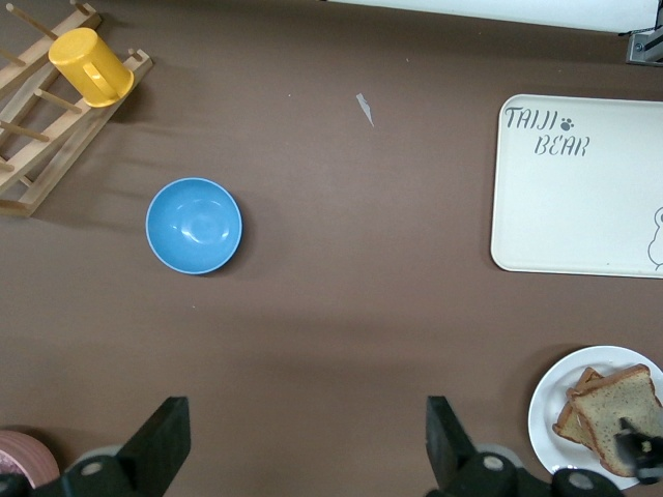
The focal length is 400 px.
Comparing the spot at pixel (433,417) and the spot at pixel (120,294), the smaller distance from the camera belongs to the spot at pixel (433,417).
The picture puts the plate seen at (545,415) at a depth of 61.0 cm.
From the camera's viewpoint, the farther of the spot at pixel (62,53) and the spot at pixel (441,92) is the spot at pixel (441,92).
The distance between the lens and the spot at pixel (244,90) is 60.0 cm.
In camera coordinates, the spot at pixel (44,360) has a depth of 61.7 cm.
